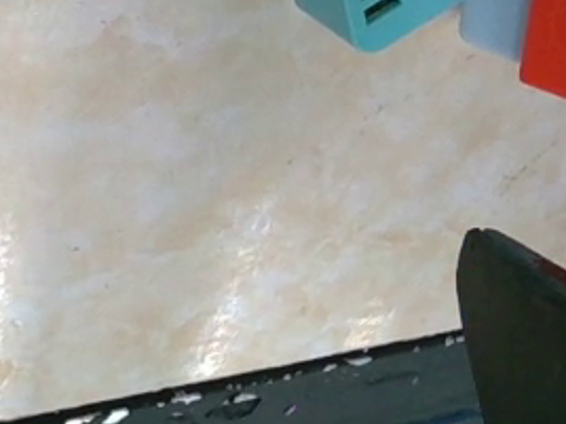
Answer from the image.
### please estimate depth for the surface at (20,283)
11.6 inches

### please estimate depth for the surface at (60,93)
10.2 inches

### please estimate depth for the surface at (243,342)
15.1 inches

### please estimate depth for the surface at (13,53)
9.6 inches

